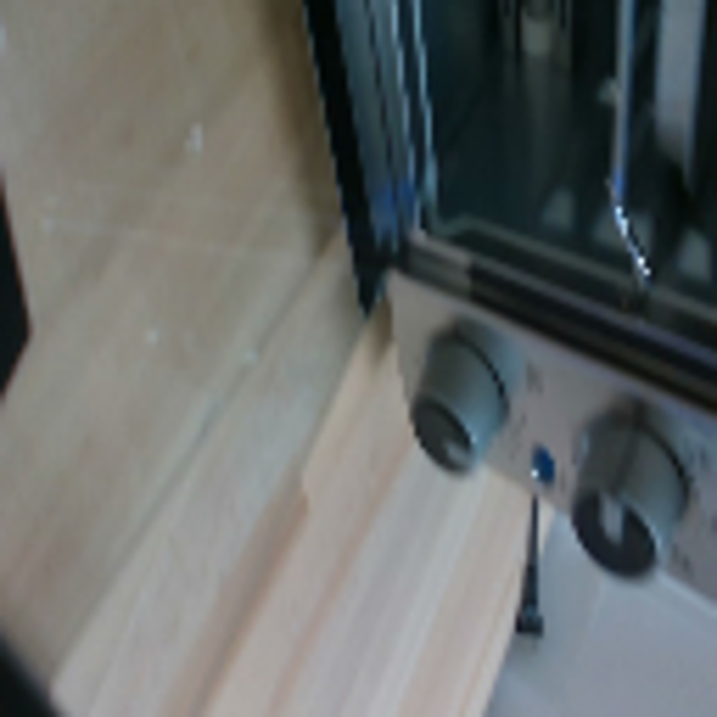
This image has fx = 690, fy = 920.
Which would the camera see as farther away: the spot at (254,310) or the spot at (2,411)? Use a full sentence. Of the spot at (254,310) and the spot at (2,411), the more remote from the camera is the spot at (254,310).
Could you work out the distance between the spot at (254,310) and the spot at (249,686), in m? Reply in plain English. Straight-line distance, the spot at (254,310) to the spot at (249,686): 0.124 m.
Check which of the spot at (585,277) and the spot at (249,686) is farther from the camera. Use a full sentence. In this photo, of the spot at (585,277) and the spot at (249,686), the more distant one is the spot at (249,686).
